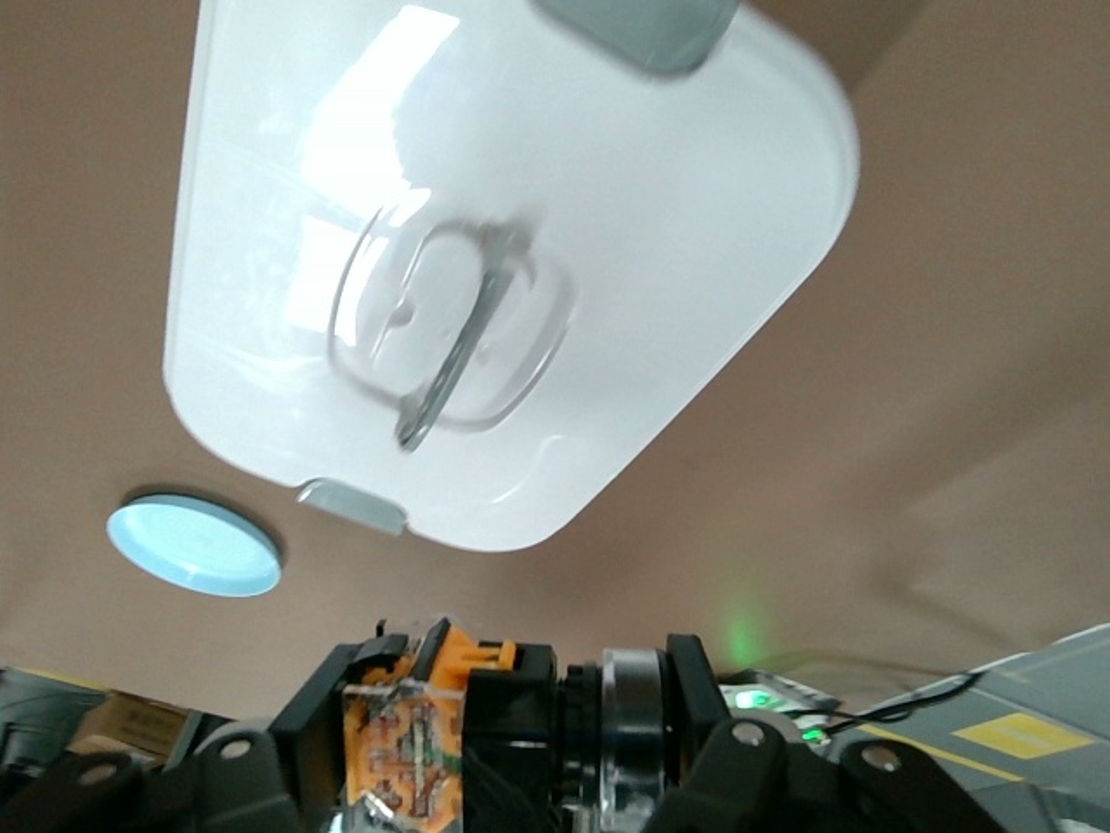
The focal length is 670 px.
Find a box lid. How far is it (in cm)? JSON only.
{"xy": [573, 226], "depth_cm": 26.0}
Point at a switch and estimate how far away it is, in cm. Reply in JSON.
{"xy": [434, 714], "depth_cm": 12.9}
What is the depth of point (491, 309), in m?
0.294
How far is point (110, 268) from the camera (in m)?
0.490
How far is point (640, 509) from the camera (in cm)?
63.9
